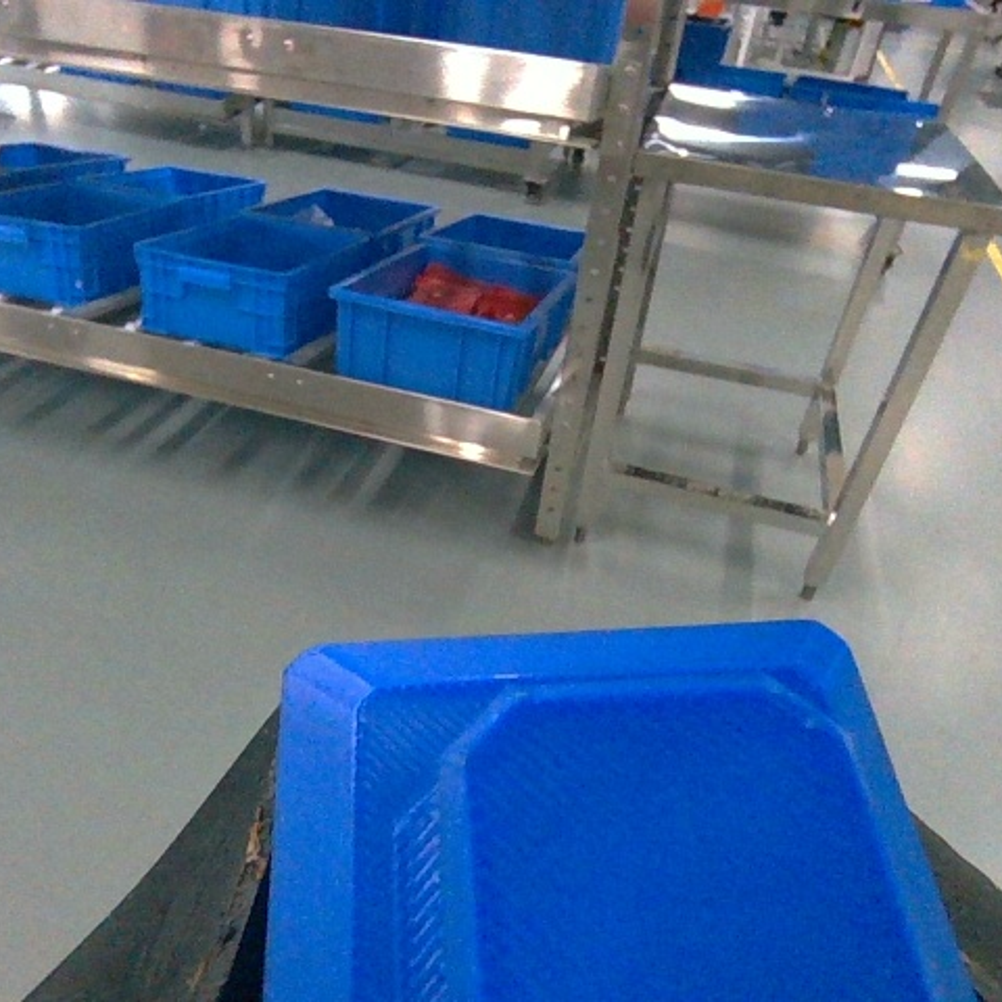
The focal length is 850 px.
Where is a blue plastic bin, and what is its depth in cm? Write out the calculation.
Position in the image: (658, 815)
Edge pixels: (276, 812), (907, 812)
Size in pixels = 907 - 276 = 631 px
Real size: about 4.9 cm
Distance = focal length * real size / size in pixels = 850 * 4.9 / 631 = 6.6 cm
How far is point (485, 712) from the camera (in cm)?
6.6
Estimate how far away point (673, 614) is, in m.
1.585
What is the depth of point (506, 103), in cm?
111.6
